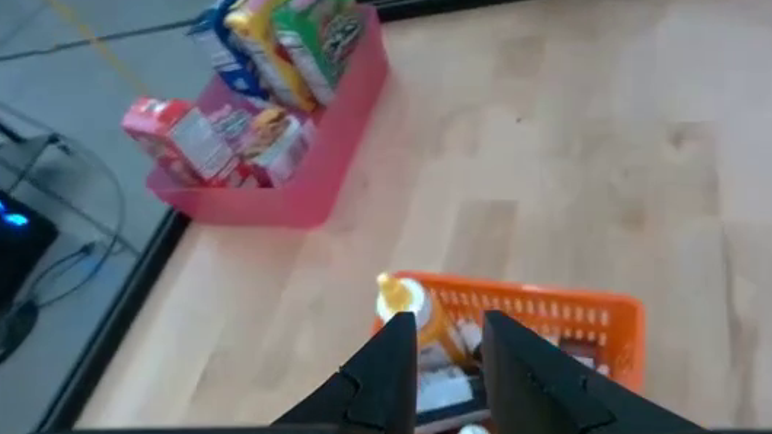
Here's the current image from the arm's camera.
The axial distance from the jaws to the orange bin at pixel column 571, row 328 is 0.16 meters.
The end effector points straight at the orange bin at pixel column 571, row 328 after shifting 0.09 meters to the right and 0.09 meters down.
